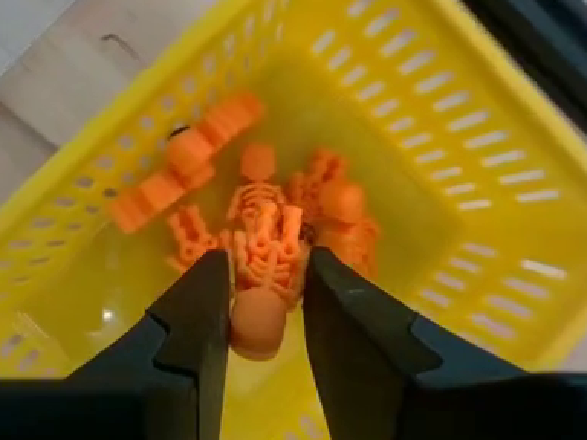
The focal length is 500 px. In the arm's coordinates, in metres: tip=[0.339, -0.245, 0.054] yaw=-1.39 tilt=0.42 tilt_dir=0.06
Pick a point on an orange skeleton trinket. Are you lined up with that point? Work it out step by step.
Orange skeleton trinket: at (259, 277)
Where the gripper would land: (276, 280)
Gap right in the image ≈ -0.005 m
Gap up in the image ≈ 0.002 m
Image right, in the arm's axes = (cos(yaw), sin(yaw)) = (cos(-1.39), sin(-1.39)) = (0.180, -0.984)
Image up, in the arm's axes = (-sin(yaw), cos(yaw)) = (0.984, 0.180)
Move = gap right × image right + gap up × image up = -0.005 × (0.180, -0.984) + 0.002 × (0.984, 0.180) = (0.001, 0.005) m
Target = tip + move = (0.339, -0.245) + (0.001, 0.005) = (0.340, -0.240) m
Length of the move = √(0.001² + 0.005²) = 0.005 m
Lined up (within 0.02 m)? 0.005 < 0.02, so yes
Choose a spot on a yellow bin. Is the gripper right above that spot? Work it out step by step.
Yellow bin: at (476, 167)
Where the gripper would land: (276, 280)
Gap right in the image ≈ 0.064 m
Gap up in the image ≈ 0.030 m
Image right, in the arm's axes = (cos(yaw), sin(yaw)) = (cos(-1.39), sin(-1.39)) = (0.180, -0.984)
Image up, in the arm's axes = (-sin(yaw), cos(yaw)) = (0.984, 0.180)
Move = gap right × image right + gap up × image up = 0.064 × (0.180, -0.984) + 0.030 × (0.984, 0.180) = (0.041, -0.058) m
Target = tip + move = (0.339, -0.245) + (0.041, -0.058) = (0.380, -0.303) m
Length of the move = √(0.041² + (-0.058)²) = 0.071 m
Lined up (within 0.02 m)? 0.071 ≥ 0.02, so no
